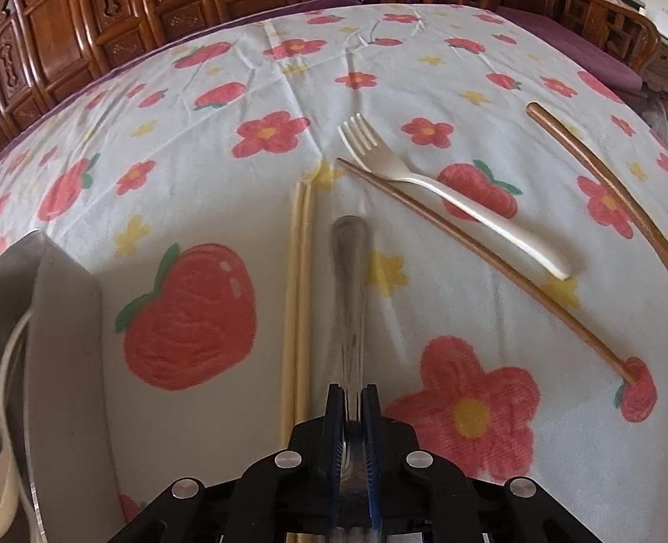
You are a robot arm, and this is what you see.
Distance of the spot at pixel x=264, y=334 from the lens? Answer: 142mm
Work out how far the spot at pixel x=577, y=485 is from the spot at pixel x=307, y=146. Answer: 238mm
Are the camera and the spot at pixel x=537, y=157 separated by more than 80mm? Answer: Yes
What's the z-distance of the spot at pixel x=151, y=180 from the camera? Answer: 210mm
Would you say the spot at pixel x=307, y=146 sits under 430mm away from the camera? Answer: Yes
The spot at pixel x=170, y=430 and the spot at pixel x=537, y=157: distance? Answer: 270mm
Report the depth value at the spot at pixel x=577, y=485. Answer: 91mm
